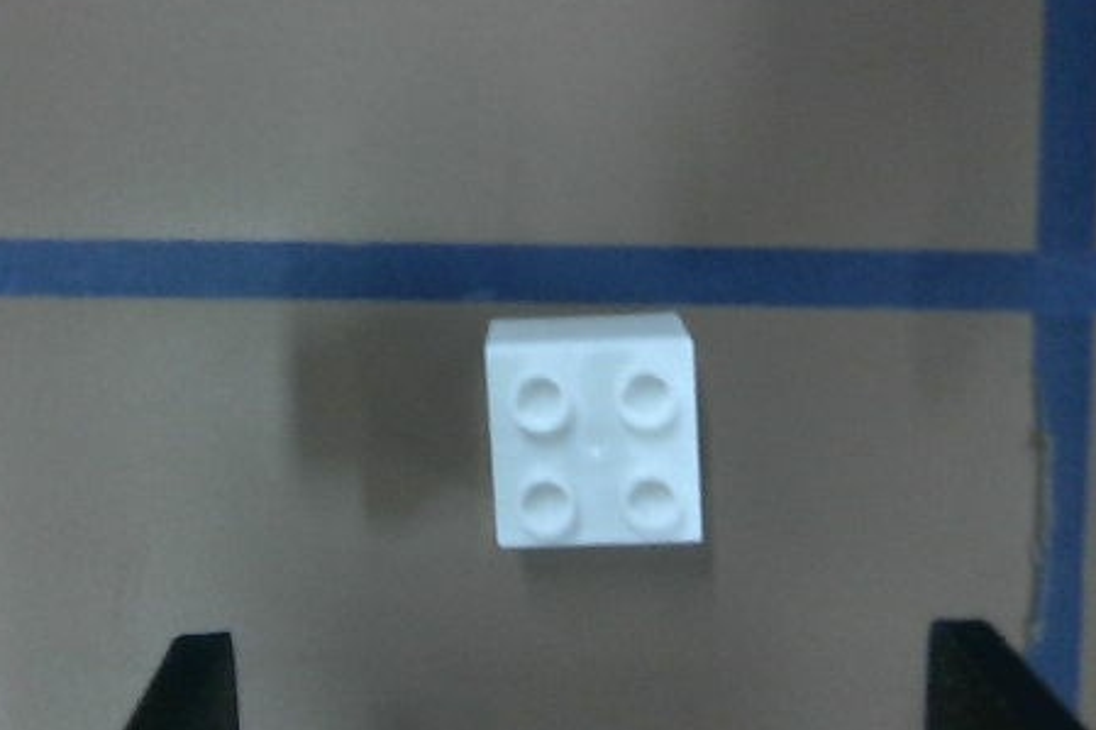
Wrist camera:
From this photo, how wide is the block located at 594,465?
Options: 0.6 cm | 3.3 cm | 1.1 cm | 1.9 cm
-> 3.3 cm
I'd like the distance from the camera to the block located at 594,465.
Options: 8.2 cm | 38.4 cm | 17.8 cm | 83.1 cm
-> 17.8 cm
